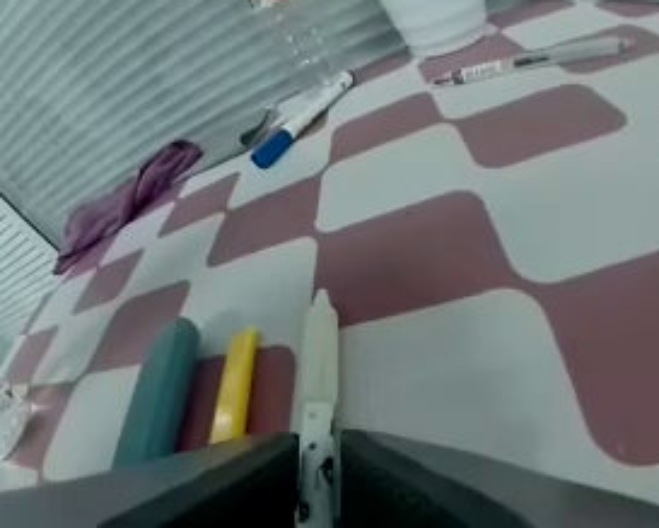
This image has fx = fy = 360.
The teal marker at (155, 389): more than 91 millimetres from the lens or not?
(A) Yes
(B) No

(A) Yes

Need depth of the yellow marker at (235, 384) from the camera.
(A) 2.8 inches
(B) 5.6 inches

(B) 5.6 inches

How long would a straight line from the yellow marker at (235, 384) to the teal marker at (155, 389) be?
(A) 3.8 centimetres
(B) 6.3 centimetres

(A) 3.8 centimetres

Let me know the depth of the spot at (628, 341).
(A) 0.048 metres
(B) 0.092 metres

(B) 0.092 metres

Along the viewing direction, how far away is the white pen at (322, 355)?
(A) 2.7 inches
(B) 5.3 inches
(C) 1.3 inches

(B) 5.3 inches

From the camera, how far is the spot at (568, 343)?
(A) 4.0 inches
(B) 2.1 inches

(A) 4.0 inches

